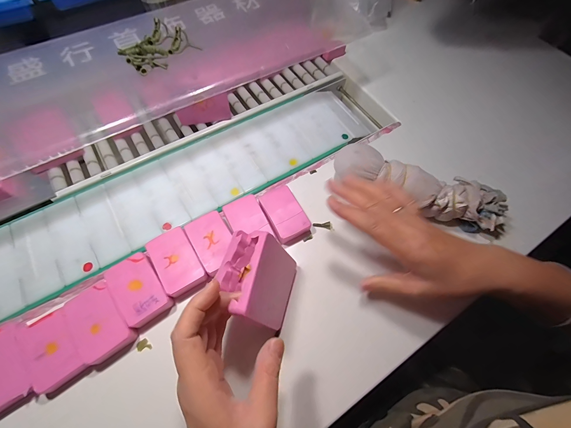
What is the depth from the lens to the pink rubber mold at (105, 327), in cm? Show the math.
Edge pixels: (79, 294), (115, 353)
Actual size across the view ≈ 7.2 cm
Apparent size = sqrt((115 - 79)^2 + (353 - 294)^2) = 69 px
Focal length ≈ 260 px
Depth = focal length * actual size / apparent size = 260 * 7.2 / 69 = 27.1 cm
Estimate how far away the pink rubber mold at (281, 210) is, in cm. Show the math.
Edge pixels: (272, 188), (298, 236)
Actual size across the view ≈ 7.1 cm
Apparent size = sqrt((298 - 272)^2 + (236 - 188)^2) = 55 px
Depth = focal length * actual size / apparent size = 260 * 7.1 / 55 = 33.6 cm
